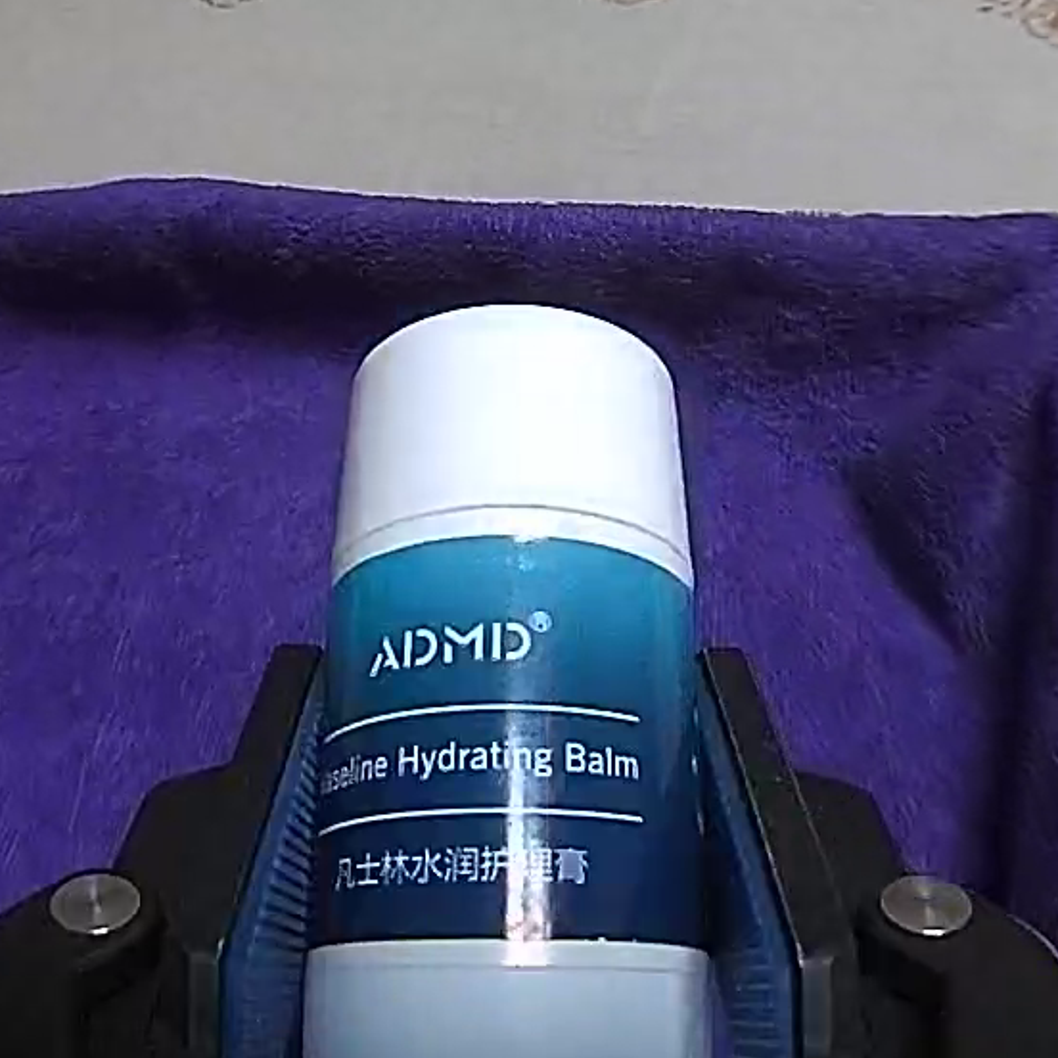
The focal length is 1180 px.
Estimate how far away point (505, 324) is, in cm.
11.2
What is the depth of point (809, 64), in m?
0.264
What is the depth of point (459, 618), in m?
0.095
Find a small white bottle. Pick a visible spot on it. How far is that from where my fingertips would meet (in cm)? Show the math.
Where the fingertips would meet: pixel (517, 709), depth ≈ 12.9 cm
Small white bottle: pixel (501, 955), depth ≈ 8.0 cm
Forward = object depth - fingertip depth = 8.0 - 12.9 = -4.9 cm
Right of the fingertips ≈ -0.2 cm
Down from the fingertips ≈ 0.6 cm
Straight-line distance = sqrt(forward^2 + right^2 + down^2) = sqrt((-4.9)^2 + (-0.2)^2 + 0.6^2) = 4.9 cm
